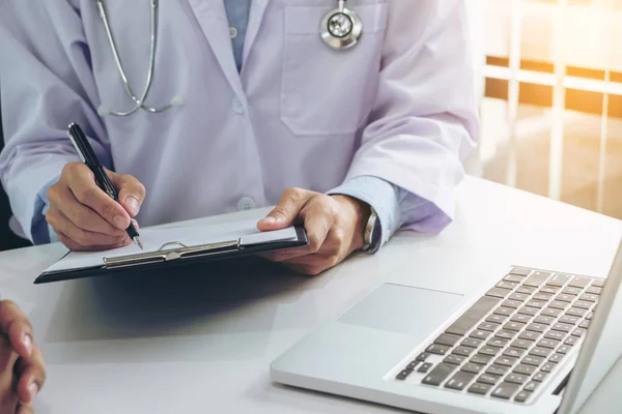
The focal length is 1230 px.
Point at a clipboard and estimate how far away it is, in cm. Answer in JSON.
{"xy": [175, 257], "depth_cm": 101.2}
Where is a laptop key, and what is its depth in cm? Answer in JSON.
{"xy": [473, 316], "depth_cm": 101.4}
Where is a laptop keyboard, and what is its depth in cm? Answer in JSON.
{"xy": [511, 336], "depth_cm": 96.8}
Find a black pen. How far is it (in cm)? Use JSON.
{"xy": [97, 171], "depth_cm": 120.4}
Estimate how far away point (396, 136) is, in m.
1.359
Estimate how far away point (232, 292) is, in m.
1.120
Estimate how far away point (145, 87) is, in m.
1.438
